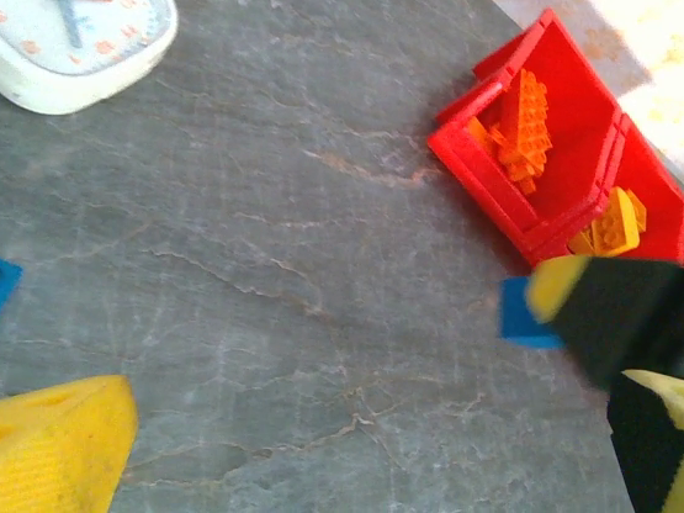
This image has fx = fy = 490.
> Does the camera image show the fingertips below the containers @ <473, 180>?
Yes.
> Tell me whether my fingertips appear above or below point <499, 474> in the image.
In the image, the fingertips are above point <499, 474>.
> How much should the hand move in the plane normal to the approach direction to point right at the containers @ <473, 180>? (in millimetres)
Go 77 millimetres to the right and 60 millimetres down.
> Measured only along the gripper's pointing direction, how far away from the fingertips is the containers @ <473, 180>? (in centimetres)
26.8 centimetres.
